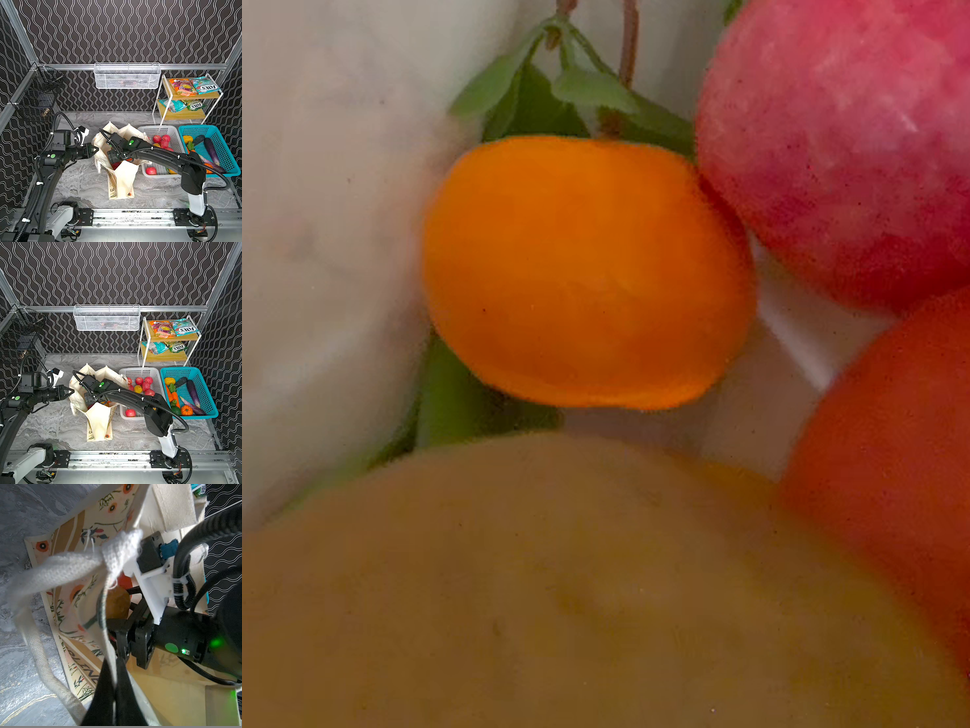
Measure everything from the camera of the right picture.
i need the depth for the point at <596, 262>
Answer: About 6 in.
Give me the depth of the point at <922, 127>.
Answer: About 5 in.
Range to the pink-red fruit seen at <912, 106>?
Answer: About 5 in.
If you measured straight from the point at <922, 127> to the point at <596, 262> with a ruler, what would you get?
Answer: About 2 in.
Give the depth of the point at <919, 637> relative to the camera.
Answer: About 3 in.
